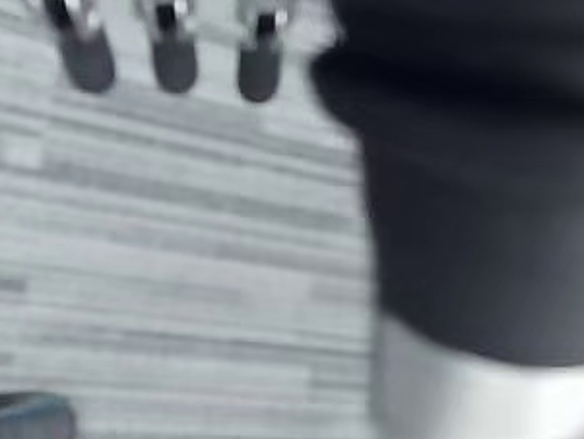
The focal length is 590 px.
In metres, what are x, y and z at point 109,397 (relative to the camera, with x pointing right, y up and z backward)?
(-0.182, -0.175, -0.581)

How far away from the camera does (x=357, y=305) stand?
28.38 inches

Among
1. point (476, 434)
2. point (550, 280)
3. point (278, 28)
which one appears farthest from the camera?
point (278, 28)

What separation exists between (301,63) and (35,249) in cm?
39.0

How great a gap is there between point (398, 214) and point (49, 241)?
0.56 m

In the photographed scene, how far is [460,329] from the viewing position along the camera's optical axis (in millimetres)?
90

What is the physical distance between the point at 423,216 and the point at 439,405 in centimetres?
3.7

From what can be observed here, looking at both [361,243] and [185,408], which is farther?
[361,243]

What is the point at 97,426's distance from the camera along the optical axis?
1.876 feet

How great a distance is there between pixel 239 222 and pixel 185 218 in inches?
2.54

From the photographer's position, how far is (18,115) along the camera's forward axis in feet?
1.92

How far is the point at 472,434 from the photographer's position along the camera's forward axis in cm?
10.1

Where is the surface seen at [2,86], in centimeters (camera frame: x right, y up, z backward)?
(-29.7, 13.8, -58.1)

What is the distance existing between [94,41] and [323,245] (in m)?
0.57

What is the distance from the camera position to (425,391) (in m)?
0.10

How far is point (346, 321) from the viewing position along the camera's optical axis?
2.331ft

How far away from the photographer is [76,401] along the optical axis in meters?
0.57

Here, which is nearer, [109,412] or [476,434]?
[476,434]

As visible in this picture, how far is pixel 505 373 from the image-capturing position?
0.09 meters

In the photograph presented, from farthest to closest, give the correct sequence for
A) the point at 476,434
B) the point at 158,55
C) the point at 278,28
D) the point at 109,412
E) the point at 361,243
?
1. the point at 361,243
2. the point at 109,412
3. the point at 158,55
4. the point at 278,28
5. the point at 476,434

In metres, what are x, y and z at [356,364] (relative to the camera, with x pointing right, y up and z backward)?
(0.075, -0.169, -0.707)

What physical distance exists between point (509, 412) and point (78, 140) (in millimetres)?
585

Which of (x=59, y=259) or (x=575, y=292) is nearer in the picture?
(x=575, y=292)
